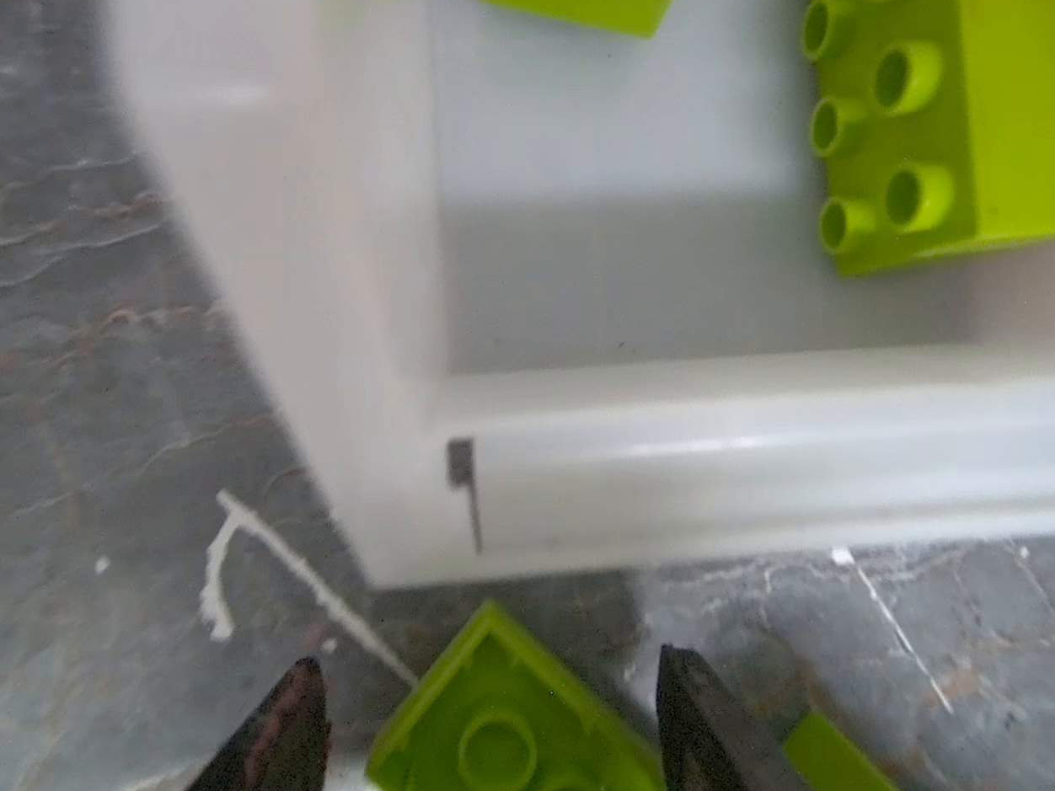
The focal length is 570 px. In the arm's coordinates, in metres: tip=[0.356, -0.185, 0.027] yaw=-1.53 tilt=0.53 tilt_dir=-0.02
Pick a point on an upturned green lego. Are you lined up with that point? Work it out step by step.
Upturned green lego: pixel (530, 770)
Going straight down, the gripper lands at: (493, 703)
Error right in the picture ≈ 0.007 m
Error up in the picture ≈ -0.009 m
Picture right, in the arm's axes = (cos(yaw), sin(yaw)) = (cos(-1.53), sin(-1.53)) = (0.041, -0.999)
Picture up, in the arm's axes = (-sin(yaw), cos(yaw)) = (0.999, 0.041)
Move = error right × picture right + error up × picture up = 0.007 × (0.041, -0.999) + (-0.009) × (0.999, 0.041) = (-0.009, -0.007) m
Target = tip + move = (0.356, -0.185) + (-0.009, -0.007) = (0.347, -0.192) m
Length of the move = √((-0.009)² + (-0.007)²) = 0.011 m
Lined up (within 0.02 m)? 0.011 < 0.02, so yes
